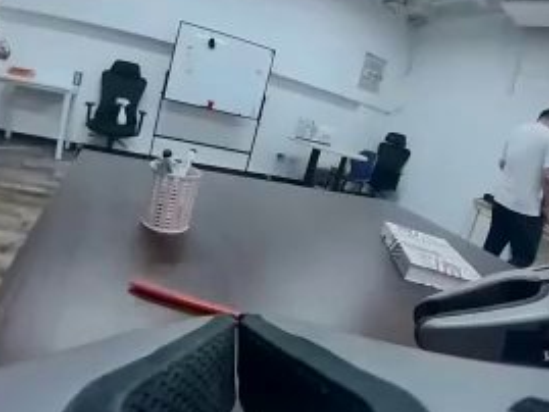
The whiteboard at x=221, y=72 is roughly four feet across.
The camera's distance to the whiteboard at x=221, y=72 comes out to eleven feet.
